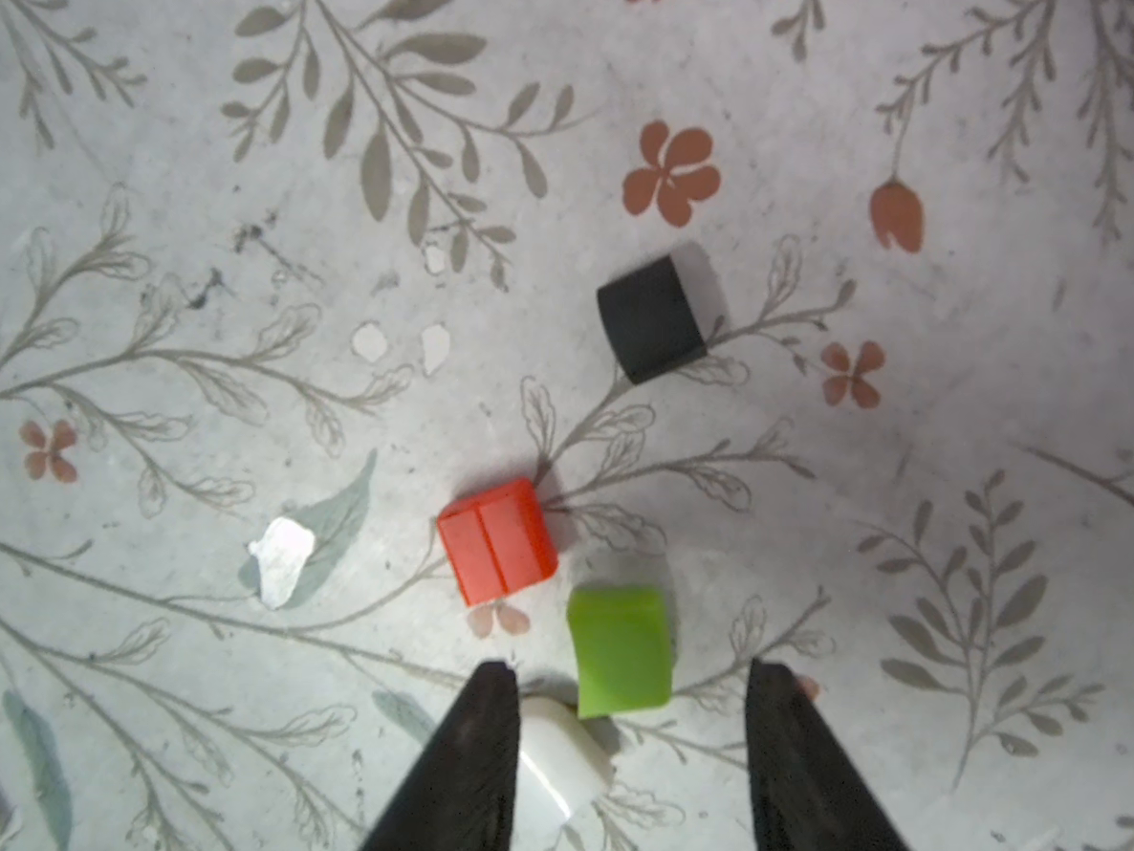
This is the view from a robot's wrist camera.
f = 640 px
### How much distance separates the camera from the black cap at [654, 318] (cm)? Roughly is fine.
Approximately 11 cm

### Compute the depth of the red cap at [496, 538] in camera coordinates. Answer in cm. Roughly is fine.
Approximately 11 cm

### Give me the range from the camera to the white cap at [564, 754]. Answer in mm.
Approximately 115 mm

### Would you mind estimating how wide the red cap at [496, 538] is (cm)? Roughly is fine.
Approximately 2 cm

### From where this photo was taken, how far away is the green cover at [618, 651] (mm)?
Approximately 111 mm

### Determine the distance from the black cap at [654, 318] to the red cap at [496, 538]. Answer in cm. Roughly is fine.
Approximately 4 cm

